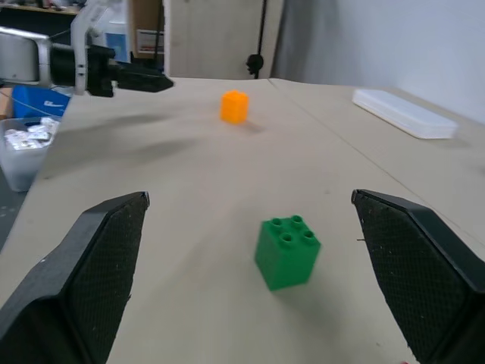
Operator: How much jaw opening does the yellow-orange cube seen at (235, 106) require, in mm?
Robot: 41mm
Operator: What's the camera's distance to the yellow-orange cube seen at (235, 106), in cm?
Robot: 43.9cm
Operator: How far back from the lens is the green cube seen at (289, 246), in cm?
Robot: 18.8cm
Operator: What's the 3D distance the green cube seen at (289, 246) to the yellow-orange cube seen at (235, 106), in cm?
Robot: 29.4cm
